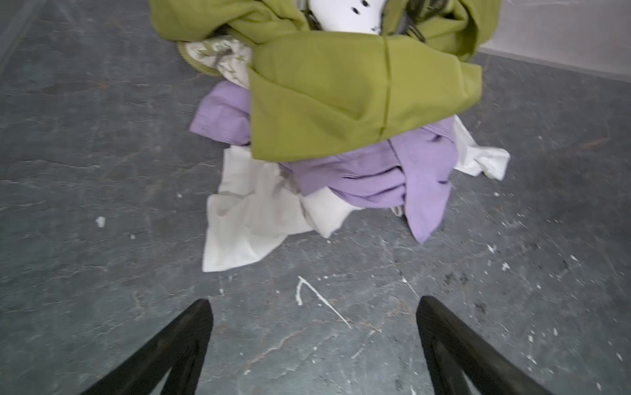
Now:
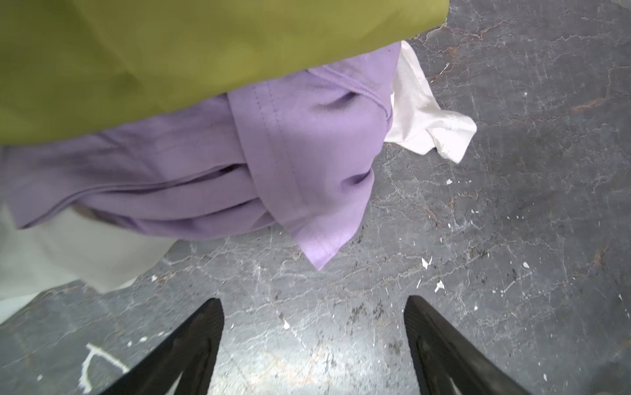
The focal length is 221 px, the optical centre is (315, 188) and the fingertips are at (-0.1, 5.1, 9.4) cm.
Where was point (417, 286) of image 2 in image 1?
[488, 264]
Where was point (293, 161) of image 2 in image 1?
[420, 167]
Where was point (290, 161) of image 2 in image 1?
[419, 167]
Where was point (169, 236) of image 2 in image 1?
[360, 204]
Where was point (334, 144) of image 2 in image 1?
[434, 159]
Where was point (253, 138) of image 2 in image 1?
[403, 154]
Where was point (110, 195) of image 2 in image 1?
[344, 179]
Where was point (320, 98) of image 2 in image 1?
[427, 138]
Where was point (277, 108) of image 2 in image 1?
[411, 141]
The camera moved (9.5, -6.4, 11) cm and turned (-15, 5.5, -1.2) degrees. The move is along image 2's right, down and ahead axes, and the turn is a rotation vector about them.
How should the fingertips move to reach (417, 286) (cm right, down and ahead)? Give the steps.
In image 1: (488, 264)
Lens distortion: small
With the camera's turn undone = (488, 264) rotated by (15, -5.5, 1.2) degrees = (448, 204)
Disparity in y = 204 − 286 = -82 px
Pixels from centre = 204 − 188 = 16 px
Depth = (focal length × move down − pixels from centre × move ahead) ÷ disparity = (221 × (-6.4) − 16 × 11) ÷ (-82) = (-1414.4 − 176) ÷ (-82) = -1590.4 ÷ (-82) = 19.4 cm
Right of the camera ≈ 9.0 cm
Down from the camera ≈ 8.1 cm
From the fingertips = (right, down, depth) − fingertips = (9.0, 8.1, 19.4) − (-0.1, 5.1, 9.4) = (9.1, 3.0, 10.0) cm
Between the fingers? no
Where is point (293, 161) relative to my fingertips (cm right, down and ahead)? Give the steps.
In image 1: (420, 167)
Lens distortion: small
With the camera's turn undone = (420, 167) rotated by (15, -5.5, 1.2) degrees = (401, 110)
Disparity in x = 401 − 293 = 108 px
Pixels from centre = 401 − 315 = 86 px
Depth = (focal length × move right − pixels from centre × move ahead) ÷ disparity = (221 × 9.5 − 86 × 11) ÷ 108 = (2099.5 − 946) ÷ 108 = 1153.5 ÷ 108 = 10.7 cm
Right of the camera = (x − centre x) × depth ÷ focal length = (293 − 315) × 10.7 ÷ 221 = -1.1 cm
Down from the camera = (y − centre y) × depth ÷ focal length = (161 − 188) × 10.7 ÷ 221 = -1.3 cm
From the fingertips = (right, down, depth) − fingertips = (-1.1, -1.3, 10.7) − (-0.1, 5.1, 9.4) = (-1.0, -6.4, 1.3) cm
Between the fingers? no
